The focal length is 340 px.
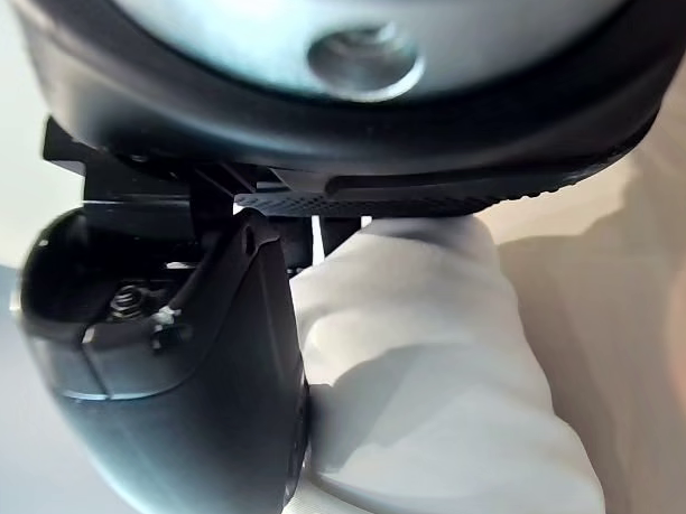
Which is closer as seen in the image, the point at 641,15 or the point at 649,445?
the point at 641,15

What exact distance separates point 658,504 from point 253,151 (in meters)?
0.142

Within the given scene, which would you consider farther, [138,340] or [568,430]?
[568,430]

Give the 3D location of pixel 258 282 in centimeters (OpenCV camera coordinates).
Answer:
(-1.6, 0.5, 6.4)

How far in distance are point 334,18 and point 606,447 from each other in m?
0.143

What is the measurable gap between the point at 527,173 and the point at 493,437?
6.7 centimetres

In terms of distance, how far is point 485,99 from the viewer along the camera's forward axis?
0.157 feet

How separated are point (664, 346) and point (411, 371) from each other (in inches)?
3.10

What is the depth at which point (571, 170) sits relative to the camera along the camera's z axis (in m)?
0.061

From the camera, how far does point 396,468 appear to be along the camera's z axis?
0.288ft

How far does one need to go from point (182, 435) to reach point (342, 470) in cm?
5.4

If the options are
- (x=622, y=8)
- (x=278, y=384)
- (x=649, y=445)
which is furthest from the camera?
(x=649, y=445)

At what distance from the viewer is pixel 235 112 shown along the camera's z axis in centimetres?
4.6

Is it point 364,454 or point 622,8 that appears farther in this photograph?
point 364,454

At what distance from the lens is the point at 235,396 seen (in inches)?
2.30

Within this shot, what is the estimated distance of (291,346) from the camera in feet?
0.252

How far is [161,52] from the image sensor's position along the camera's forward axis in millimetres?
42

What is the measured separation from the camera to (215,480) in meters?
0.063

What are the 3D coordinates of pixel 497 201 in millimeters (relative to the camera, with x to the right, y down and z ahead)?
(36, -13, 80)

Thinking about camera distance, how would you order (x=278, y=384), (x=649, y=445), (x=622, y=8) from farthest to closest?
(x=649, y=445) → (x=278, y=384) → (x=622, y=8)

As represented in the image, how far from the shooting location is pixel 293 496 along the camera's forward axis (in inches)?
3.48

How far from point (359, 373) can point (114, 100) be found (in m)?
0.082

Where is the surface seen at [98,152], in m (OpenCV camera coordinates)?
(-0.041, -0.017, 0.057)
